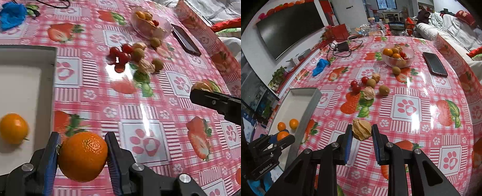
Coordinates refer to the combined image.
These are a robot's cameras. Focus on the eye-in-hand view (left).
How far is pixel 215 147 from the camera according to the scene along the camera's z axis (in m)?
0.267

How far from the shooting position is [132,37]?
15.29 inches

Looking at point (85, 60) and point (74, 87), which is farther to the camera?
point (85, 60)

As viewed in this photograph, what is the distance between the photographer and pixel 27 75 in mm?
216

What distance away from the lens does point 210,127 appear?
0.295 meters

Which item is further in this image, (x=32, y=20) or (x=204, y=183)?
(x=32, y=20)

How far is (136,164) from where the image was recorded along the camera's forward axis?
0.084 meters

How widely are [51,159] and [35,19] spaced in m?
0.367

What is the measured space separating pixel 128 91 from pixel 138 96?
19 millimetres

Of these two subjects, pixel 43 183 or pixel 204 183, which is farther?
pixel 204 183

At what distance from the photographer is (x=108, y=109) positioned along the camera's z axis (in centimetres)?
23.4

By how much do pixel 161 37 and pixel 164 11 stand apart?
0.352 meters

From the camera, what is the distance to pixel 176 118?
27.1 cm

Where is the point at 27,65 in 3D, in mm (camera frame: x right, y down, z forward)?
(-149, -54, 227)

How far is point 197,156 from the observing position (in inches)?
9.41

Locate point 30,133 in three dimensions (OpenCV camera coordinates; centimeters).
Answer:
(-10.8, 4.4, 17.0)

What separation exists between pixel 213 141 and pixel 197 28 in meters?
0.500
